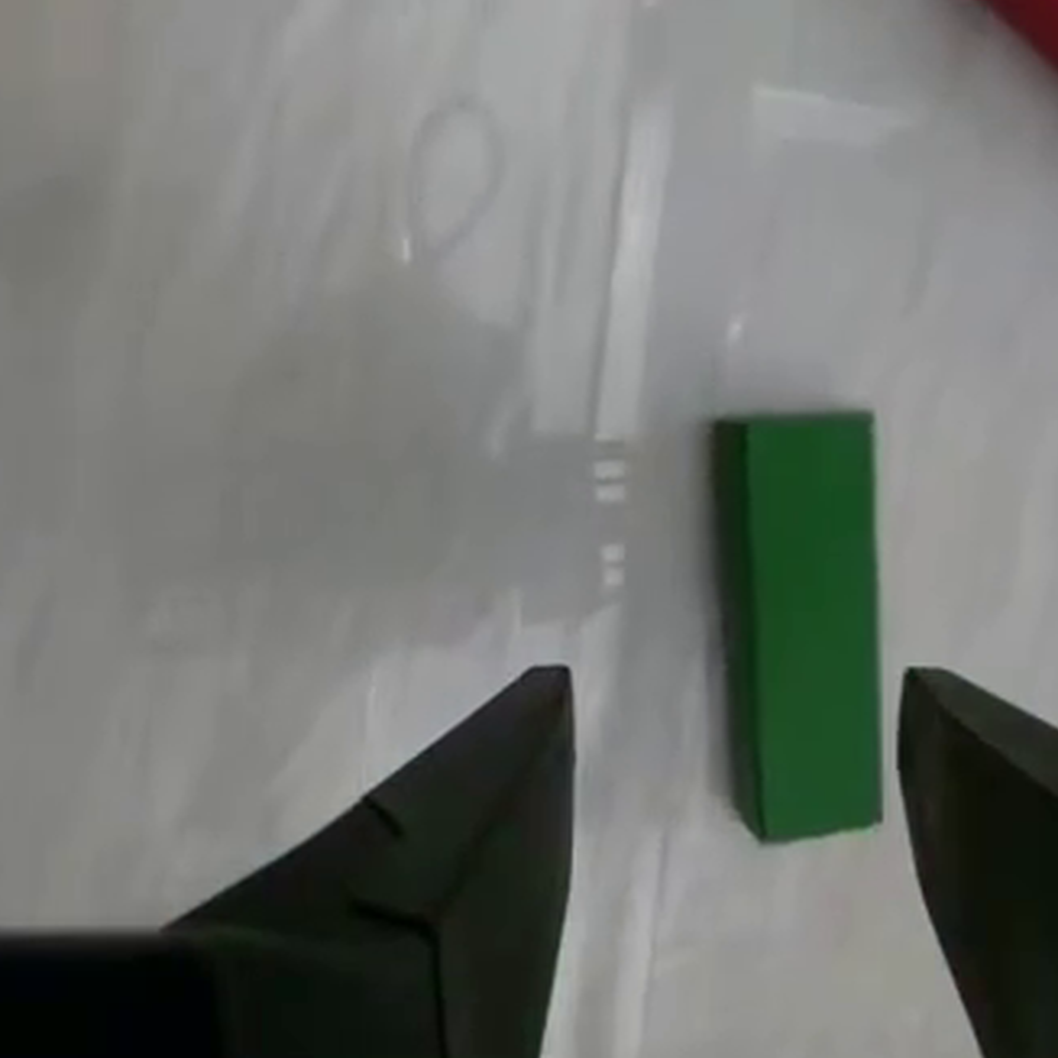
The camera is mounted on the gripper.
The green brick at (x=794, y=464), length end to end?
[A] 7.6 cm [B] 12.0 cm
[A] 7.6 cm
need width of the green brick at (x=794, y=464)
2.6 cm
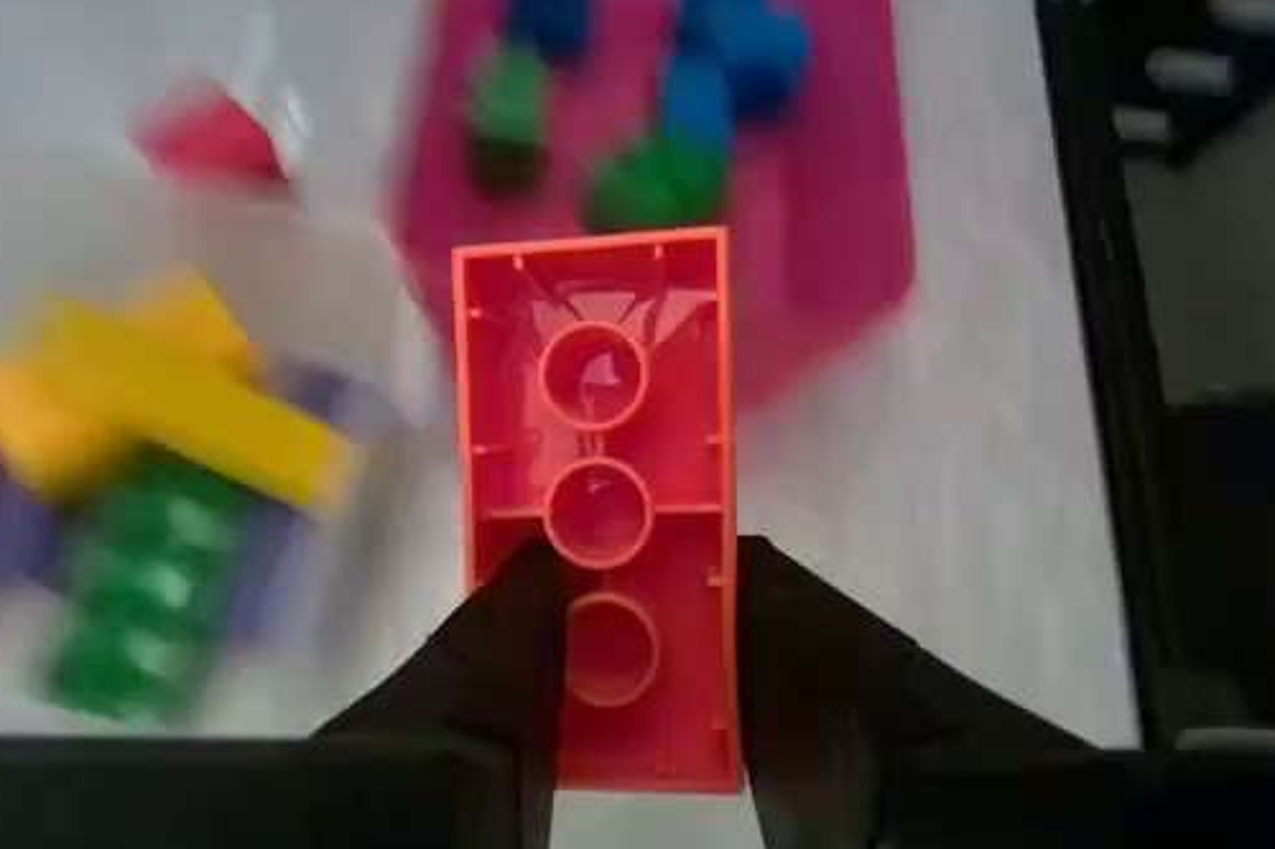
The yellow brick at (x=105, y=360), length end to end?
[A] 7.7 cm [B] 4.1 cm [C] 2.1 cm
[A] 7.7 cm
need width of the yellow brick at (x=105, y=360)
2.1 cm
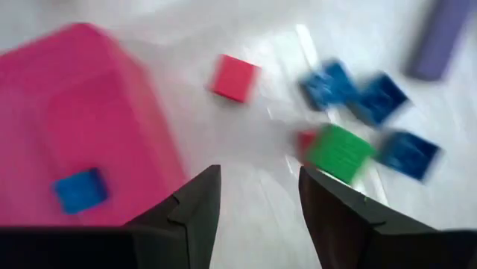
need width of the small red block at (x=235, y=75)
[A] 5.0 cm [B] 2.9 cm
[B] 2.9 cm
